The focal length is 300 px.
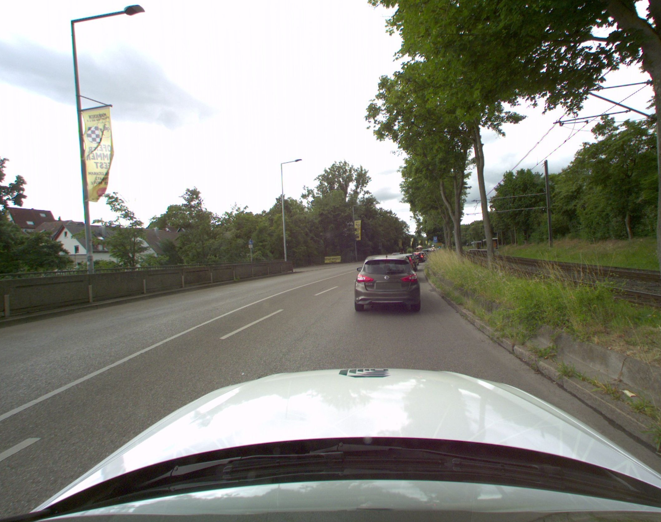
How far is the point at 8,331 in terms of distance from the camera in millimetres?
7316

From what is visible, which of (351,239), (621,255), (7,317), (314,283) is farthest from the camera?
(351,239)

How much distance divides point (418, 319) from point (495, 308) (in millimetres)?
1877

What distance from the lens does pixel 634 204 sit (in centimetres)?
1975

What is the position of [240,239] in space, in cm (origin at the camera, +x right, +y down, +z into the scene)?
(-1038, -251, 3665)

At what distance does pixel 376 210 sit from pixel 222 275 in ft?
193

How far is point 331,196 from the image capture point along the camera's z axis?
59.3m

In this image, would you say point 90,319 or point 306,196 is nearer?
point 90,319

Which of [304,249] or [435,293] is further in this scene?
[304,249]

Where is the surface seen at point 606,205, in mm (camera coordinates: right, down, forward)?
(22803, -4491, 22568)

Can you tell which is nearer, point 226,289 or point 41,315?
point 41,315

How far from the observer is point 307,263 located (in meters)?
45.3

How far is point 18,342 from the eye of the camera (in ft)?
20.5

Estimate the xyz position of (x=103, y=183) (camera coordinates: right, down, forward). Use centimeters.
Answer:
(-874, -300, 1260)

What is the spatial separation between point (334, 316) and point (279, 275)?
16.2 m

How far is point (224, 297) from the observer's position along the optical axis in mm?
11598

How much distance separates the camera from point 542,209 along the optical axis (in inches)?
1661

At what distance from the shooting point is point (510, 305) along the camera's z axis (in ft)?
18.9

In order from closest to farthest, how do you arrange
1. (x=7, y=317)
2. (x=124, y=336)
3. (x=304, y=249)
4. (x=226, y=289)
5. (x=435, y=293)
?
(x=124, y=336)
(x=7, y=317)
(x=435, y=293)
(x=226, y=289)
(x=304, y=249)

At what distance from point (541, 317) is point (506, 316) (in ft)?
3.01

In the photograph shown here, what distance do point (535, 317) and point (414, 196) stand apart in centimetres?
2173

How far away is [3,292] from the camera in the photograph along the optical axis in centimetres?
812

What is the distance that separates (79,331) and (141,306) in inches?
124
